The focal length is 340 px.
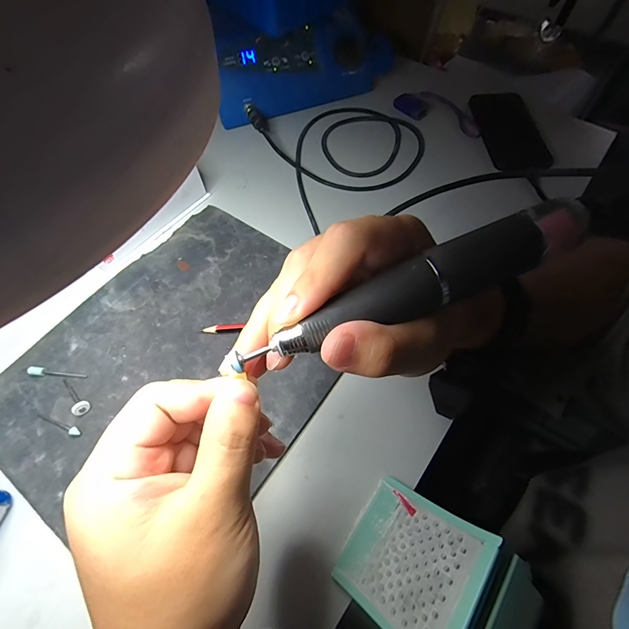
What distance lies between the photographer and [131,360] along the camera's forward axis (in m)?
0.30

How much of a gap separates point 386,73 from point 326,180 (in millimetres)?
257

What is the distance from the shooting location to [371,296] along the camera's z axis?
14.3cm

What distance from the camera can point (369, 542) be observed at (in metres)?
0.23

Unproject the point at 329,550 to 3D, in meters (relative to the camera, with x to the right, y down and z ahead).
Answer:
(0.011, 0.165, 0.239)

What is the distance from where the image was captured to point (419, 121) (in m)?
0.48

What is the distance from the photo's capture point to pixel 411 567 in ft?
0.69

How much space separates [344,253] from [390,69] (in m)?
0.54

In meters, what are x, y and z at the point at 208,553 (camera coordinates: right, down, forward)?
(-0.038, 0.086, 0.123)

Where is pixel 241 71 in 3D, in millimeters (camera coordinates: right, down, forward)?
(-94, -310, 436)

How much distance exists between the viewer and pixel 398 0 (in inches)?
24.15

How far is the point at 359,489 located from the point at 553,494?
0.15m

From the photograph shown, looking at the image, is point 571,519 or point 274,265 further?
point 274,265

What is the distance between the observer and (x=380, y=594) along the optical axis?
0.21 meters

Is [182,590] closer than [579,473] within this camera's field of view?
Yes

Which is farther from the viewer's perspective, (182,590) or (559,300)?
(559,300)

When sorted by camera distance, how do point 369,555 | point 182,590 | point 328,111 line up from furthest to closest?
point 328,111 > point 369,555 > point 182,590

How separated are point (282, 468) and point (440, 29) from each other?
0.95 m

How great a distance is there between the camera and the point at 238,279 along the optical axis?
0.35 meters

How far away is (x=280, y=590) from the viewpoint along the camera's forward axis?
22.1 cm

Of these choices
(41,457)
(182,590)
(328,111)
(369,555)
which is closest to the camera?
(182,590)

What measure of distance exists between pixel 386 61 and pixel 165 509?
2.060 feet

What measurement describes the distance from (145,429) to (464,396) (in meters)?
0.20
